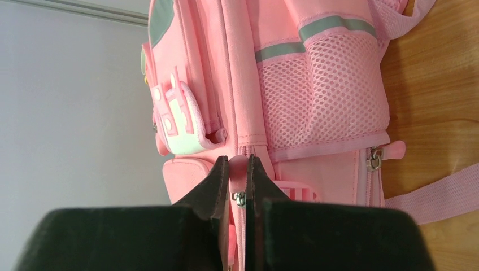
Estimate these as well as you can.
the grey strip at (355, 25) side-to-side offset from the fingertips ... right by 3.2 inches
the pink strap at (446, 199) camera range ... 7.1 inches
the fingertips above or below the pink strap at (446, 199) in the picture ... above
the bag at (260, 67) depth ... 6.2 inches
